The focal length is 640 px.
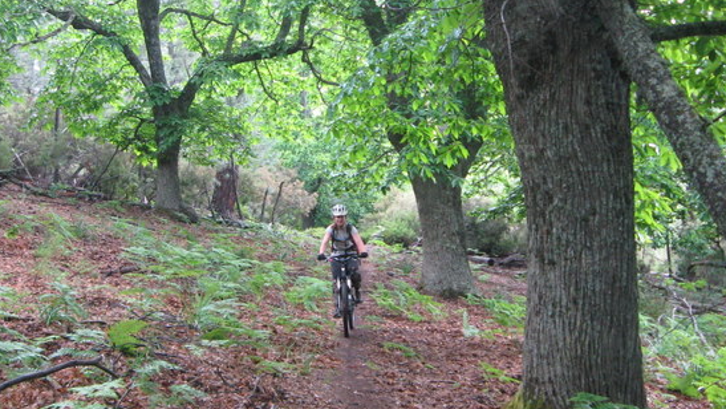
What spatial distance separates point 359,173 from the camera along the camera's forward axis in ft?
43.1

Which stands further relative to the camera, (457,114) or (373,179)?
(373,179)

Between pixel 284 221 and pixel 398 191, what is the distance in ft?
16.5

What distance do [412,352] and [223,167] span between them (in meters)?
17.0

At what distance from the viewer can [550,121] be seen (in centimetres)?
485

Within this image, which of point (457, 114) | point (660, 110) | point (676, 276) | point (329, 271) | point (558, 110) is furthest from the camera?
point (676, 276)

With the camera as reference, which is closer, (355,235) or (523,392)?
(523,392)

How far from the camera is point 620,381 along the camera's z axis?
4.89 meters

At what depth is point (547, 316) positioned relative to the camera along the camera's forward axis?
499cm

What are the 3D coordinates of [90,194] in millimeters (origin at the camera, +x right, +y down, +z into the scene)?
(-7498, -274, 17678)

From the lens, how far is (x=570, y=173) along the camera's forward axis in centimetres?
481

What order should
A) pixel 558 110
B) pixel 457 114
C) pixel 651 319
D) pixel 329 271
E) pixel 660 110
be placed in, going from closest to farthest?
1. pixel 660 110
2. pixel 558 110
3. pixel 457 114
4. pixel 651 319
5. pixel 329 271

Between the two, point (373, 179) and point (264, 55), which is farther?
point (264, 55)

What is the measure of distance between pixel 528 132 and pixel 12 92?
13.0 meters

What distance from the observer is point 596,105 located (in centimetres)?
478

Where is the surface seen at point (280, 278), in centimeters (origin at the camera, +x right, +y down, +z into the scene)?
(-143, 128, 1118)

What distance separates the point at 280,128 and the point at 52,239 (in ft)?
33.7

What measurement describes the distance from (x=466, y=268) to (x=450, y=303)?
40.0 inches

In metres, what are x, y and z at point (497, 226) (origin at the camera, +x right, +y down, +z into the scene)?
(4.70, 0.77, 22.69)

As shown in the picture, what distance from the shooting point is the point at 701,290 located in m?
17.6

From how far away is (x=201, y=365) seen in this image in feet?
19.2

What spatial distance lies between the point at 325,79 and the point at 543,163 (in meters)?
13.3

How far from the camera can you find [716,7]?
5586 millimetres
